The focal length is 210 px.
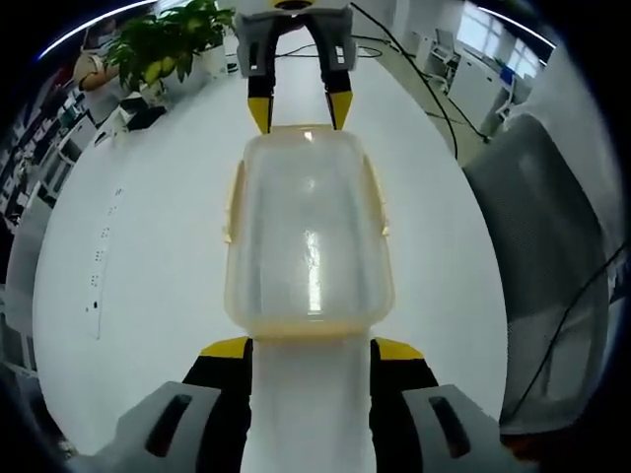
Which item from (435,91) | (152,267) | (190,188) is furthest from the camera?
(435,91)

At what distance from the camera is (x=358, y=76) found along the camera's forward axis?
0.377m

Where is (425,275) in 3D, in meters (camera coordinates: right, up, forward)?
(0.121, -0.033, 0.196)

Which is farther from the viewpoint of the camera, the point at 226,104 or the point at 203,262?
the point at 226,104

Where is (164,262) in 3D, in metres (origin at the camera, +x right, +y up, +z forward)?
(-0.177, -0.022, 0.205)

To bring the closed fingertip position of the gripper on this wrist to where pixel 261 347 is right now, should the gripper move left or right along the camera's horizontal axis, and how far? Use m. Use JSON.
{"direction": "left", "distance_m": 0.043}

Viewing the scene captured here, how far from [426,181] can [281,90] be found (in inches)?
13.24

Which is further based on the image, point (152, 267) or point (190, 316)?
point (152, 267)

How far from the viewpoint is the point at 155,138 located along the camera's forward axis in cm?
31.1

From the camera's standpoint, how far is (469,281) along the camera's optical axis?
19.0 cm

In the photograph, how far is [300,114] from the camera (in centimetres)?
30.0

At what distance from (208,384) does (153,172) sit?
0.358 metres

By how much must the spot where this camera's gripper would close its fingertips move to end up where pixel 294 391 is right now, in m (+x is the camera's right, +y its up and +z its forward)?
(-0.013, -0.084, 0.031)

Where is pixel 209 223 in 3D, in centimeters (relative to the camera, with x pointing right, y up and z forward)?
(-11.9, 2.5, 22.3)

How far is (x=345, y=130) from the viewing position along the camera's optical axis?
0.282 meters

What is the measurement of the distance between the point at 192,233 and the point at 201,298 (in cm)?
8.0

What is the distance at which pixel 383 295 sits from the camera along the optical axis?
7.34 inches

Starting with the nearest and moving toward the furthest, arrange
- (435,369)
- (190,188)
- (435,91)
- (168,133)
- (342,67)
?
(342,67) → (435,369) → (190,188) → (168,133) → (435,91)

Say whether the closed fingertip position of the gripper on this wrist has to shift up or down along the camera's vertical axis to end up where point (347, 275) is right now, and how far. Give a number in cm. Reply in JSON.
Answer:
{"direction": "up", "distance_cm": 2.3}

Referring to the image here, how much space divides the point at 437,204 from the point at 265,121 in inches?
8.79

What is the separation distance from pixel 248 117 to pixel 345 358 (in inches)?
14.91

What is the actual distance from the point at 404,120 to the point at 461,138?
6.512 feet

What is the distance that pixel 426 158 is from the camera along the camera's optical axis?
262mm

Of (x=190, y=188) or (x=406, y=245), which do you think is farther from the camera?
(x=190, y=188)

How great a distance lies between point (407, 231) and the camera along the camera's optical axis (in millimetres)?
215

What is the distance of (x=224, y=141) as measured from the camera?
280 millimetres

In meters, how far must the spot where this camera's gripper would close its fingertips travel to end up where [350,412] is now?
0.116
